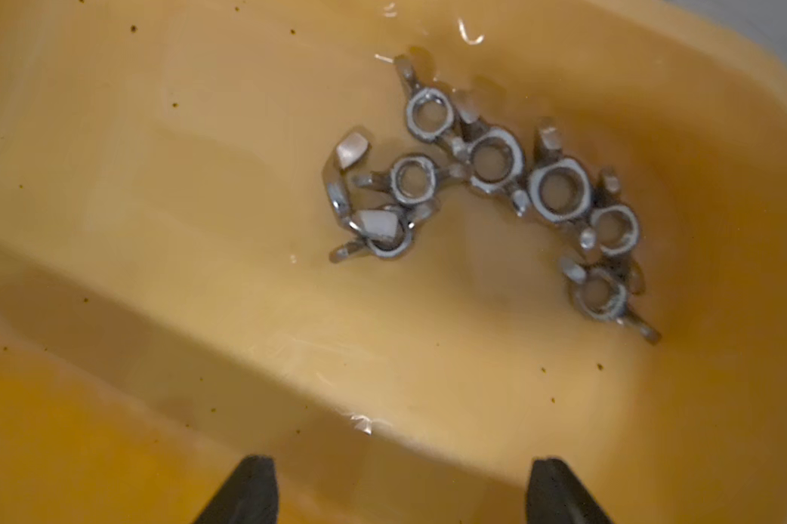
To line the gripper up with the shallow yellow-orange plastic storage box at 65,16, it should move 115 millimeters left and 63 millimeters up.
Only counting the approach direction, the shallow yellow-orange plastic storage box at 65,16 is forward of the fingertip plane by 117 millimeters.
